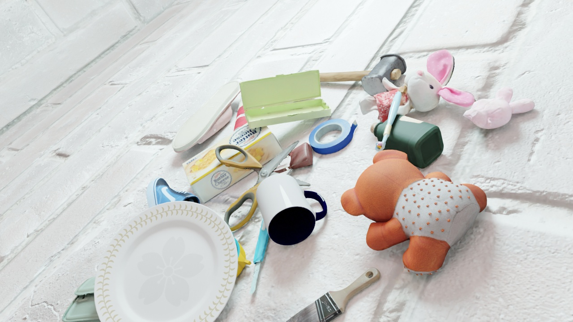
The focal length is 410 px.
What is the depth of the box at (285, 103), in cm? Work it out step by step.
Edges: (242, 105), (320, 93)
True size parallel to the image plane ≈ 17.7 cm
Size in the image = √((320 − 242)² + (105 − 93)²) = 79 px
Depth = focal length × true size ÷ size in the image = 410 × 17.7 ÷ 79 = 91.9 cm
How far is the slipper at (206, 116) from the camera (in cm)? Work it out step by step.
Edges: (175, 151), (240, 88)
True size parallel to the image plane ≈ 24.5 cm
Size in the image = √((240 − 175)² + (151 − 88)²) = 91 px
Depth = focal length × true size ÷ size in the image = 410 × 24.5 ÷ 91 = 110.4 cm
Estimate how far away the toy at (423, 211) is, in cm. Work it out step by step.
Edges: (363, 171), (458, 240)
True size parallel to the image plane ≈ 16.6 cm
Size in the image = √((458 − 363)² + (240 − 171)²) = 117 px
Depth = focal length × true size ÷ size in the image = 410 × 16.6 ÷ 117 = 58.2 cm
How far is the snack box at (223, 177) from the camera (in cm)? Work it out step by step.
Edges: (190, 186), (273, 133)
True size parallel to the image plane ≈ 21.5 cm
Size in the image = √((273 − 190)² + (186 − 133)²) = 98 px
Depth = focal length × true size ÷ size in the image = 410 × 21.5 ÷ 98 = 89.9 cm
